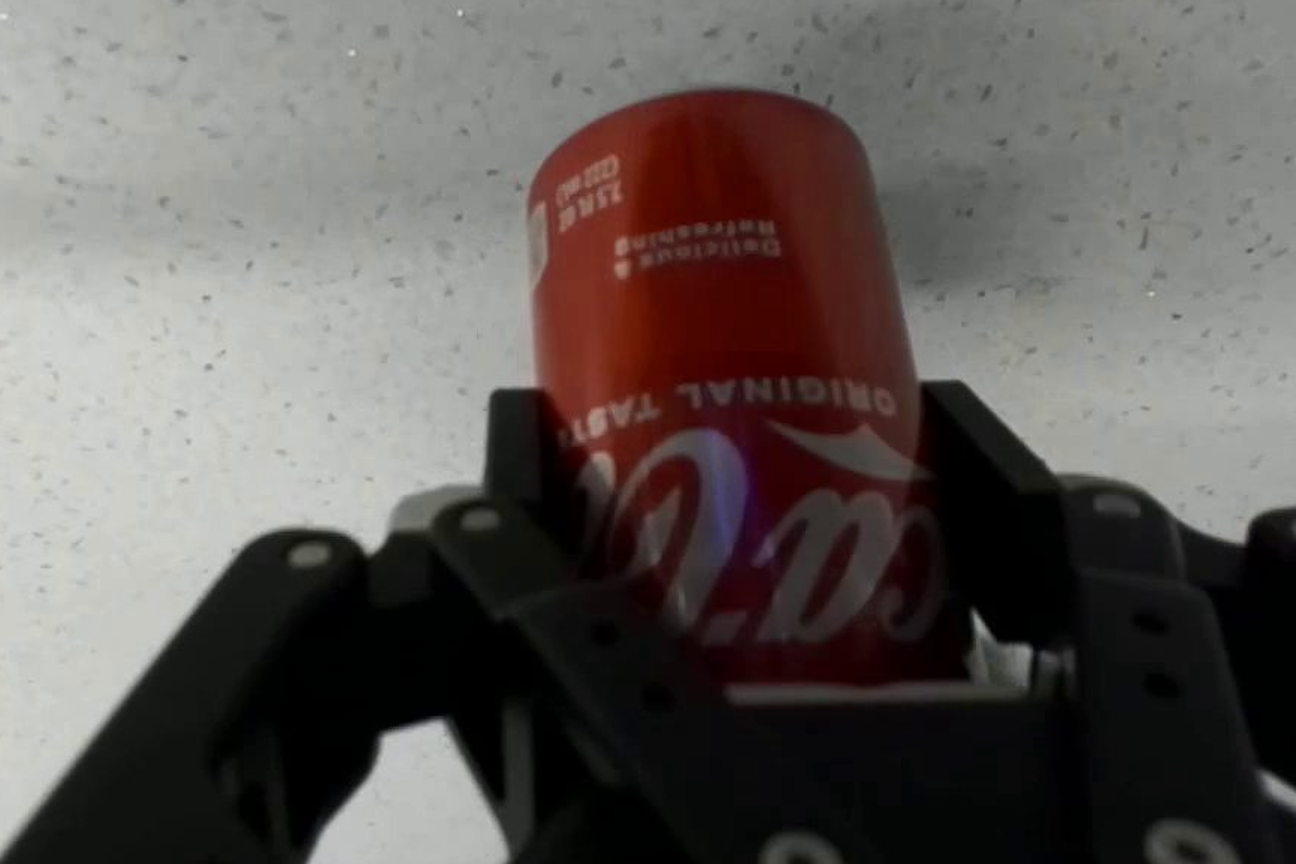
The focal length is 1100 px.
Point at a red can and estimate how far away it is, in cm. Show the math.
Location: (706, 308)
Opposite edges: (559, 428), (914, 366)
Size in the image = sqrt((914 - 559)^2 + (428 - 366)^2) = 360 px
Physical size: about 5.0 cm
Depth = focal length * physical size / size in the image = 1100 * 5.0 / 360 = 15.3 cm
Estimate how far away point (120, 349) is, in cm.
26.7
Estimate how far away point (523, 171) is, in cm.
22.7
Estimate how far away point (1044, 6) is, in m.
0.198
